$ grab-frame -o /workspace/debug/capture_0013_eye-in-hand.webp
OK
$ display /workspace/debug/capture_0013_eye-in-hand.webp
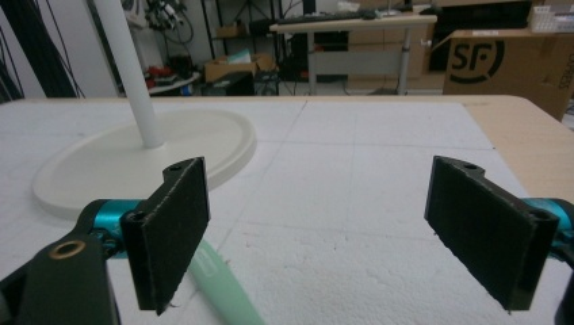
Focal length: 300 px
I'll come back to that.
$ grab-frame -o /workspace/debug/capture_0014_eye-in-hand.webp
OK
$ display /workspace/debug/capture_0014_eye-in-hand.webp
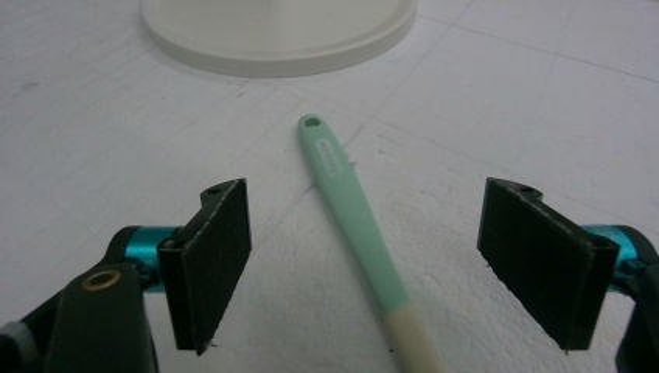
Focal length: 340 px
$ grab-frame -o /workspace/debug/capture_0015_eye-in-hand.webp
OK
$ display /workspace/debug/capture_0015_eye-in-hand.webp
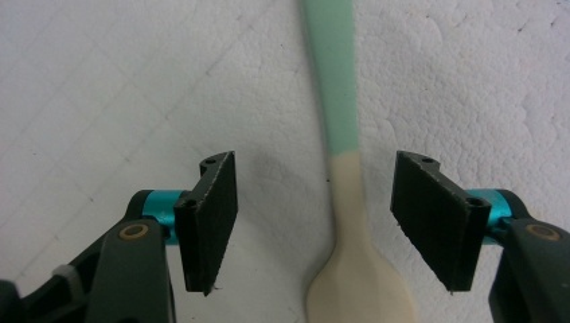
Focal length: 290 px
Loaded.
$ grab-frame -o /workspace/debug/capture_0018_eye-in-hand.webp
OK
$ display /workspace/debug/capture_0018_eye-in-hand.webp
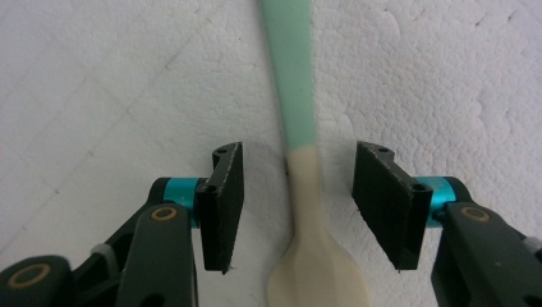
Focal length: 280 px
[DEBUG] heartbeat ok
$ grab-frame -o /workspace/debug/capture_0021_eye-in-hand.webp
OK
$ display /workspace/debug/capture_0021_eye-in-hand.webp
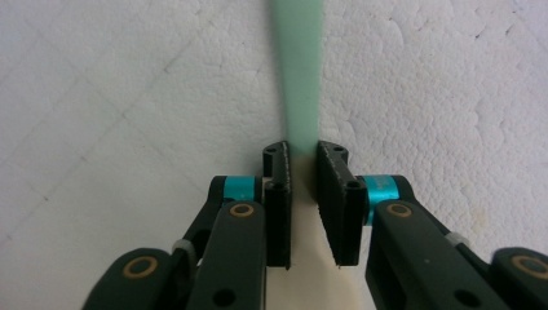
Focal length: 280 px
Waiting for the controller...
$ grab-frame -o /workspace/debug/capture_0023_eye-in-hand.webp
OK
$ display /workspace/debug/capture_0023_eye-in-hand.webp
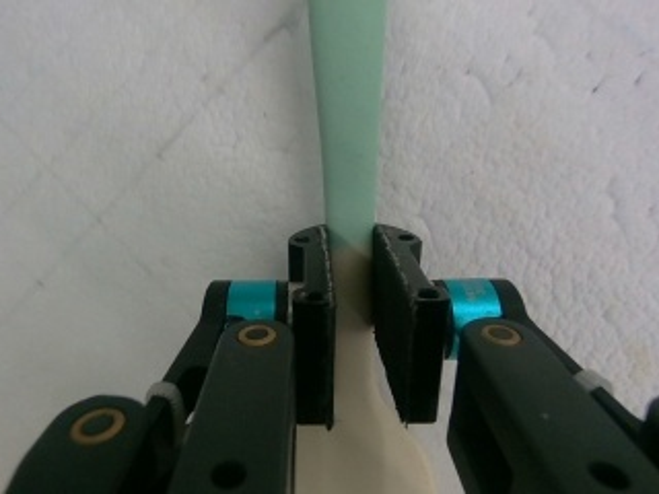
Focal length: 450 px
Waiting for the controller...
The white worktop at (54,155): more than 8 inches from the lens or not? No
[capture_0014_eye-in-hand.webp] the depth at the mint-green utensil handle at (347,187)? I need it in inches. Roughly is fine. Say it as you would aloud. Six inches
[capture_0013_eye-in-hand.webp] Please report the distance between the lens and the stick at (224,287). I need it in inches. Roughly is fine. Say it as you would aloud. Six inches
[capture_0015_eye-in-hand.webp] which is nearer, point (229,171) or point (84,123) Point (229,171)
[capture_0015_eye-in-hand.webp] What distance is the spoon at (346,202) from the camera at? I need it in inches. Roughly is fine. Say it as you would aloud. Four inches
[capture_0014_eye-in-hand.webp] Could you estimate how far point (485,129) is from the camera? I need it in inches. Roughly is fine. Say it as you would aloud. Seven inches
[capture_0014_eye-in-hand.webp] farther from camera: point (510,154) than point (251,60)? No
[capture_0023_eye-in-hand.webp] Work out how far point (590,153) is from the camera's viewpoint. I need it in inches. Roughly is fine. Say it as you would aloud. Five inches
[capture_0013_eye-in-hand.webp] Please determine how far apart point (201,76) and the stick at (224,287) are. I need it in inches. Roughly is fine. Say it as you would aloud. One hundred thirty inches
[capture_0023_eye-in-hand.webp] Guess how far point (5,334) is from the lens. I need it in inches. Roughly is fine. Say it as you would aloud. Five inches
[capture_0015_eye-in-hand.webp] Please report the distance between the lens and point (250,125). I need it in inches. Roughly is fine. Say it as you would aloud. Four inches
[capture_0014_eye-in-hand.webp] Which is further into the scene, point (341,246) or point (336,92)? Point (336,92)
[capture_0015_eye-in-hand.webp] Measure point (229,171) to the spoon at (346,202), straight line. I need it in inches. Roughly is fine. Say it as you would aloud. Two inches
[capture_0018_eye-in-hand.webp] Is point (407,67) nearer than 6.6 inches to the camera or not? Yes
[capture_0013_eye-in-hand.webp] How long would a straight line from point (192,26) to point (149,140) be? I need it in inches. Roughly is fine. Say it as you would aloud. One hundred thirty-three inches
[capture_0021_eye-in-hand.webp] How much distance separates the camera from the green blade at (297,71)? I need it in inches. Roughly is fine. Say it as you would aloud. Four inches
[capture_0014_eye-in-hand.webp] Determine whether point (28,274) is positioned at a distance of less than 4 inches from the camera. No
